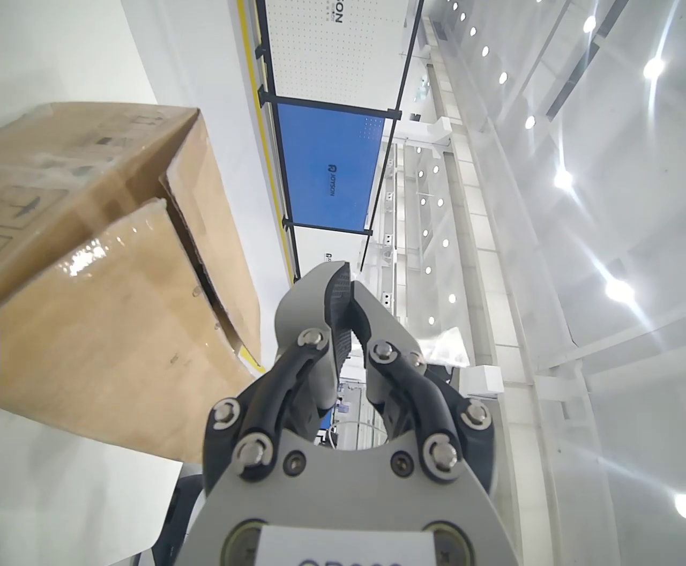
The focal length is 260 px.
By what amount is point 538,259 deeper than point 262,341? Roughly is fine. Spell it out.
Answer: Four hundred fifty-seven centimetres
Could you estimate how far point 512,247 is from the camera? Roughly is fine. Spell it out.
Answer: Eight hundred sixty-one centimetres
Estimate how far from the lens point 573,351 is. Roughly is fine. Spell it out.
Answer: Six hundred fifty-one centimetres
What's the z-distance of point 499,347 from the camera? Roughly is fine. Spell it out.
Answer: Seven hundred sixty-four centimetres
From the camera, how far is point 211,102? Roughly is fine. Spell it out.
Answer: One hundred forty-two centimetres
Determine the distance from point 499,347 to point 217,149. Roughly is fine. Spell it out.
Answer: Eight hundred fifty-four centimetres
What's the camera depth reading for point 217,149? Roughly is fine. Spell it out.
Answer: One hundred fifty-five centimetres
